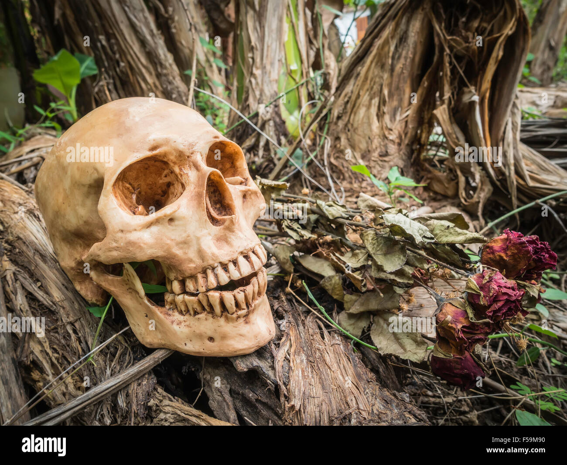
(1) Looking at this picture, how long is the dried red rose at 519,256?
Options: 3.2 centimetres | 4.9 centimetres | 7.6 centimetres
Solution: 4.9 centimetres
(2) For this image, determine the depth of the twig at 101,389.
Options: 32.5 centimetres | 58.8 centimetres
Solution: 32.5 centimetres
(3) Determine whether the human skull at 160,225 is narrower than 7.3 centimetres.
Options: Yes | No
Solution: No
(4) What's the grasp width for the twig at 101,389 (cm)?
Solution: 1.0 centimetres.
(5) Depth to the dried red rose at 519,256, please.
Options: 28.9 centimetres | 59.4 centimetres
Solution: 28.9 centimetres
